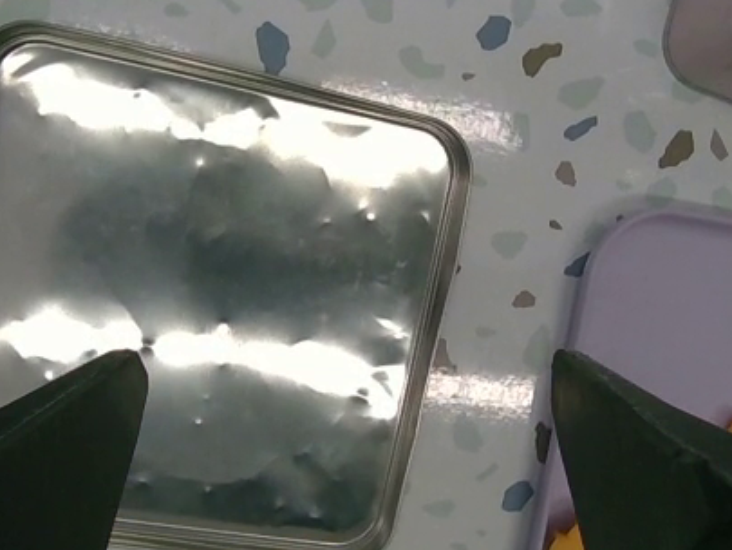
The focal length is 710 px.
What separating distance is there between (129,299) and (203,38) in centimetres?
10.2

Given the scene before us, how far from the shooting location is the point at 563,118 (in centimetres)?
28.8

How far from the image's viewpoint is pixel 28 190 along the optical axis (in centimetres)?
26.0

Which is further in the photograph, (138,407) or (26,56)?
(26,56)

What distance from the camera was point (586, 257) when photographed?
29.8cm

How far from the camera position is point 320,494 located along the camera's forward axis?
293 millimetres

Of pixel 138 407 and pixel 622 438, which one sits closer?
pixel 622 438

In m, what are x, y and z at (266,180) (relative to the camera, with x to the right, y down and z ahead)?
(-0.038, -0.037, 0.272)

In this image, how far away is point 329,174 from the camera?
27.6 cm

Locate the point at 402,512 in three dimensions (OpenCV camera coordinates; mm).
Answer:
(15, 100, 301)

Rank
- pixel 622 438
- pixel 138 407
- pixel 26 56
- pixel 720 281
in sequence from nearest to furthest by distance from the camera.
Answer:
pixel 622 438, pixel 138 407, pixel 26 56, pixel 720 281

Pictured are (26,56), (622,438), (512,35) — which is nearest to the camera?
(622,438)

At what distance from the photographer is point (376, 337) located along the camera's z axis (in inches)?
11.30

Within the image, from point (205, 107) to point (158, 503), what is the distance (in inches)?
6.13

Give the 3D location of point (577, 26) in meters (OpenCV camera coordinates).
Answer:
(0.087, -0.103, 0.284)

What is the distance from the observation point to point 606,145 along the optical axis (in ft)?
0.960

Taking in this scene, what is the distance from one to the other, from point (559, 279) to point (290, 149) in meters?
0.125

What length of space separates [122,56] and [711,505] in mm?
245

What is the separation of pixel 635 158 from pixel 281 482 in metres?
0.200

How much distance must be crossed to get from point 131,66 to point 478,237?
5.90 inches

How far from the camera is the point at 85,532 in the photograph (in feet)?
0.393

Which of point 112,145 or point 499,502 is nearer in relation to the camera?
point 112,145

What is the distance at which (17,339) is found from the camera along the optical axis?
267mm
